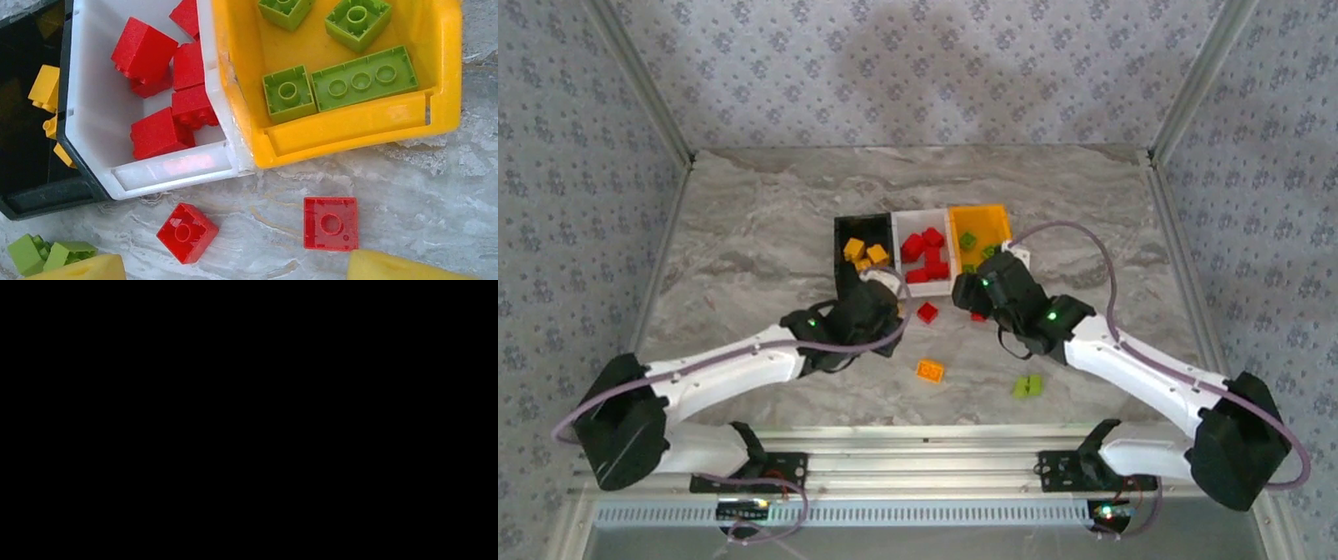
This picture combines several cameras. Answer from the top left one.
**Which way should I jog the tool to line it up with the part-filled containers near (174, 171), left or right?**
left

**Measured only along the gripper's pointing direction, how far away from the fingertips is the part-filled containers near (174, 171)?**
13.4 centimeters

